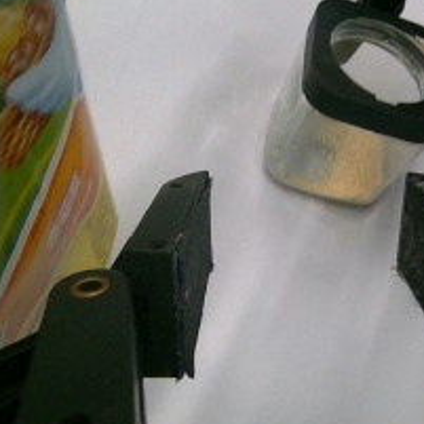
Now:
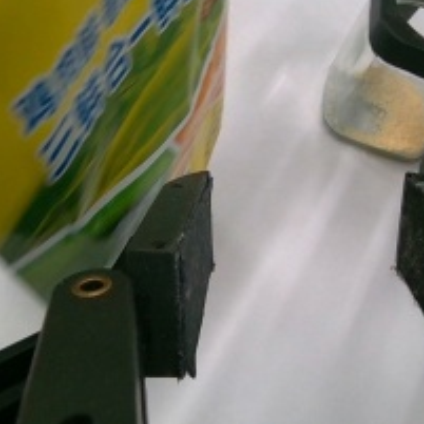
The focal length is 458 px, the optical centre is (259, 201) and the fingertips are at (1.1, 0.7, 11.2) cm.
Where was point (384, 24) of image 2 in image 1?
[317, 75]
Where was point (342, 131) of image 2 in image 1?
[286, 180]
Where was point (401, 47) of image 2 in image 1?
[336, 100]
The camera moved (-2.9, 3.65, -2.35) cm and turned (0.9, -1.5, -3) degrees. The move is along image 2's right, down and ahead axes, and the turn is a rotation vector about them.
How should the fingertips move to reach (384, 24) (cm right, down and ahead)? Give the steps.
Match in image 1: (317, 75)
Lens distortion: small
Without the rotation = (317, 75) rotated by (-0.9, 1.5, 3) degrees = (335, 86)
Shift in y = 86 − 24 = 62 px
Pixels from centre = 86 − 201 = -115 px
Depth = (focal length × move down − pixels from centre × move ahead) ÷ shift = (458 × 3.65 − (-115) × (-2.35)) ÷ 62 = (1671.7 − 270.25) ÷ 62 = 1401.45 ÷ 62 = 22.6 cm
Right of the camera = (x − centre x) × depth ÷ focal length = (384 − 259) × 22.6 ÷ 458 = 6.2 cm
Down from the camera = (y − centre y) × depth ÷ focal length = (24 − 201) × 22.6 ÷ 458 = -8.7 cm
From the fingertips = (right, down, depth) − fingertips = (6.2, -8.7, 22.6) − (1.1, 0.7, 11.2) = (5.1, -9.4, 11.4) cm
Is that point where the fingertips would close? no
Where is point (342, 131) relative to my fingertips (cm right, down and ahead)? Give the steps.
Match in image 1: (286, 180)
Lens distortion: small
Without the rotation = (286, 180) rotated by (-0.9, 1.5, 3) degrees = (299, 189)
Shift in y = 189 − 131 = 58 px
Pixels from centre = 189 − 201 = -12 px
Depth = (focal length × move down − pixels from centre × move ahead) ÷ shift = (458 × 3.65 − (-12) × (-2.35)) ÷ 58 = (1671.7 − 28.2) ÷ 58 = 1643.5 ÷ 58 = 28.3 cm
Right of the camera = (x − centre x) × depth ÷ focal length = (342 − 259) × 28.3 ÷ 458 = 5.1 cm
Down from the camera = (y − centre y) × depth ÷ focal length = (131 − 201) × 28.3 ÷ 458 = -4.3 cm
From the fingertips = (right, down, depth) − fingertips = (5.1, -4.3, 28.3) − (1.1, 0.7, 11.2) = (4.0, -5.0, 17.1) cm
Is that point where the fingertips would close? no
